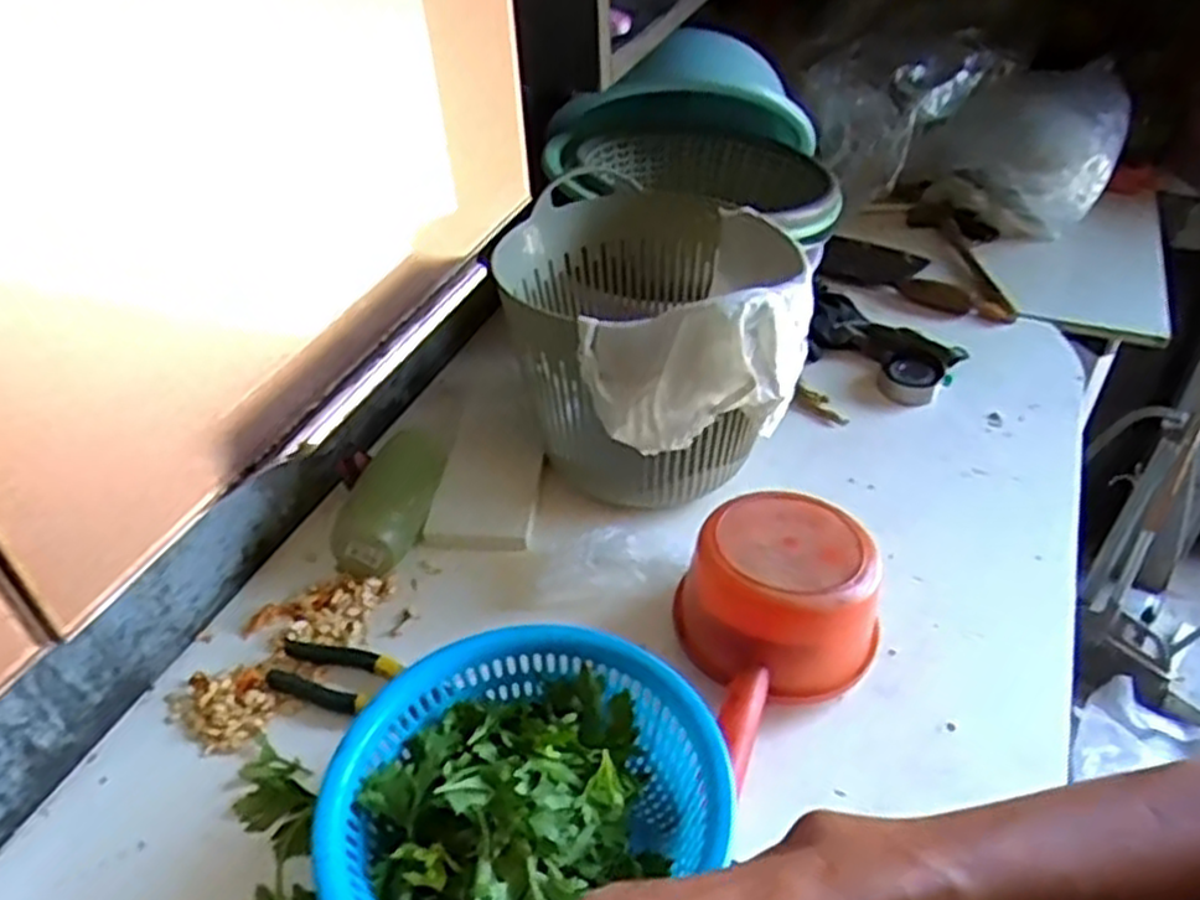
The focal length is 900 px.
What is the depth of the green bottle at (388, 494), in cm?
85.9
